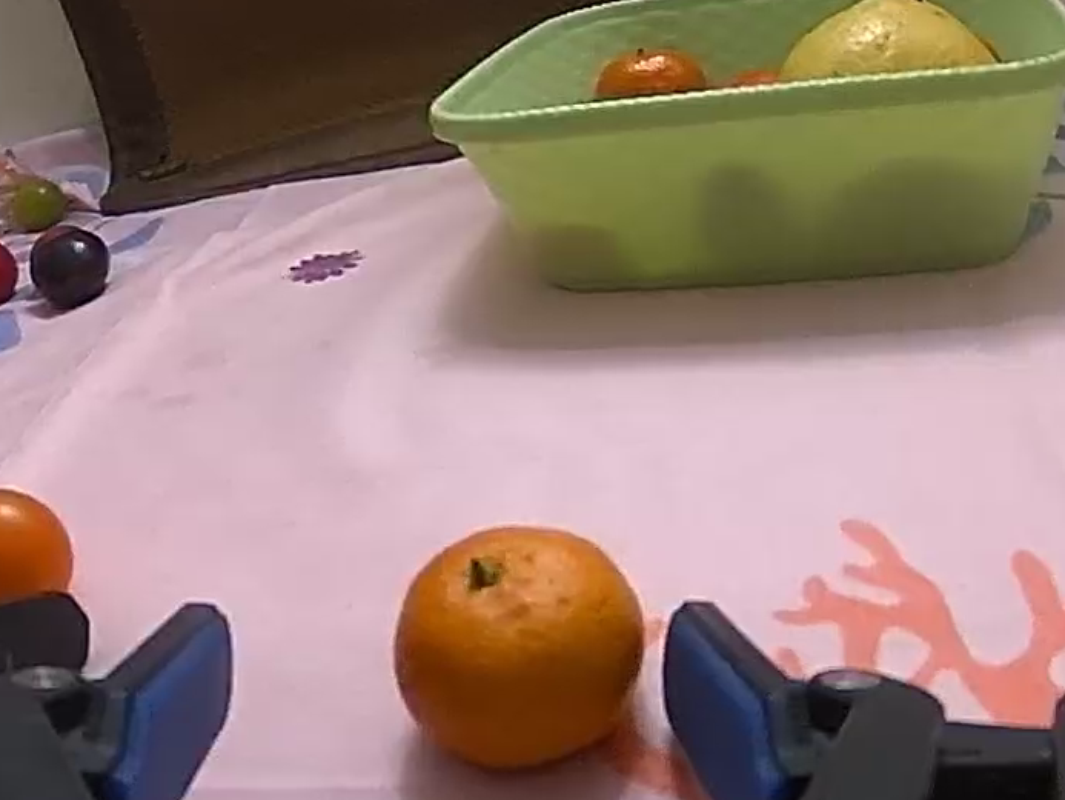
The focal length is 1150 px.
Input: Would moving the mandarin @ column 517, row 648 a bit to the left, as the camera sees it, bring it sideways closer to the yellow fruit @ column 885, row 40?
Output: no
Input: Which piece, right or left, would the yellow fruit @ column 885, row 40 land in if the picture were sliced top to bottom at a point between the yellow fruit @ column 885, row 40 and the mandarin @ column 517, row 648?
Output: right
